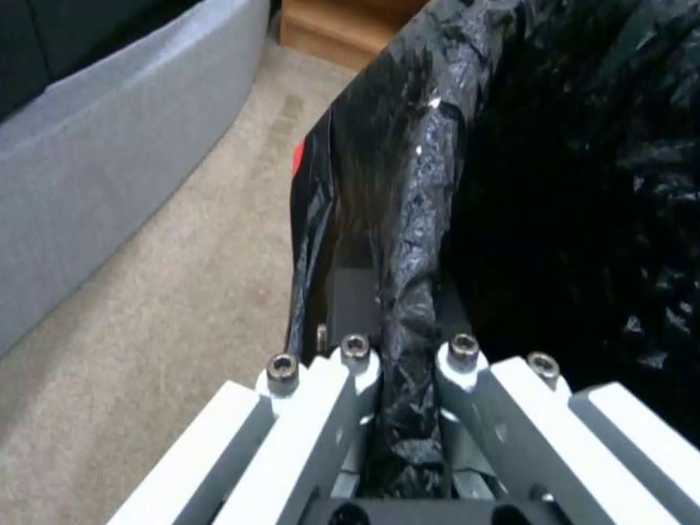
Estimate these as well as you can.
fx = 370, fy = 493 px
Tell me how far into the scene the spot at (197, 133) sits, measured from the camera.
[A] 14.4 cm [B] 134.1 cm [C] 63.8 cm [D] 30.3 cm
[C] 63.8 cm
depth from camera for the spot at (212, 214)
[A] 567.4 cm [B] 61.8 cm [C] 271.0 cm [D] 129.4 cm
[B] 61.8 cm
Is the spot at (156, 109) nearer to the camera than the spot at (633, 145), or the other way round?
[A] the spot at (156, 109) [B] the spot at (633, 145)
[B] the spot at (633, 145)
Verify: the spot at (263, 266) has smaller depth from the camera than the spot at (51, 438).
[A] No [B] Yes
[A] No
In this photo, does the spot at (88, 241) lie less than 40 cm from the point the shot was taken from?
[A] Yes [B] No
[B] No
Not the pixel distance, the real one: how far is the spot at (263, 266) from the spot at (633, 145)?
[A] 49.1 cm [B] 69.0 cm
[A] 49.1 cm
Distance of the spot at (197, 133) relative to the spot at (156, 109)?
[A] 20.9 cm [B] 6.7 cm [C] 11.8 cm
[C] 11.8 cm
